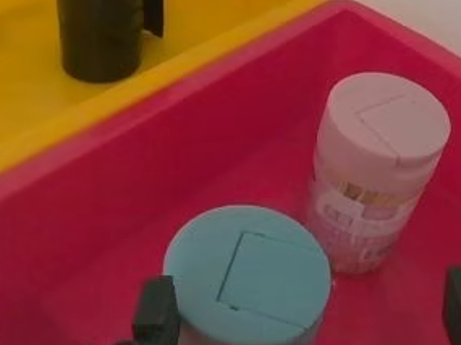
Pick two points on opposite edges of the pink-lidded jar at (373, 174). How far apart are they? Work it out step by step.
True size ≈ 4.5 cm
Edges: (314, 151), (421, 193)
Size in pixels = √((421 - 314)² + (193 - 151)²) = 115 px
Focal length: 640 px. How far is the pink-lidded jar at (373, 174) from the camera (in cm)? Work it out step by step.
Depth = focal length · true size / size in pixels = 640 · 4.5 / 115 = 25.0 cm
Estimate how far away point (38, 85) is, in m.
0.339
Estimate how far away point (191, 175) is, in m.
0.294
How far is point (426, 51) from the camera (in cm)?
30.6
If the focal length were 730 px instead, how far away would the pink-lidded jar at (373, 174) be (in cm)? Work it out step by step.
Depth = focal length · true size / size in pixels = 730 · 4.5 / 115 = 28.6 cm
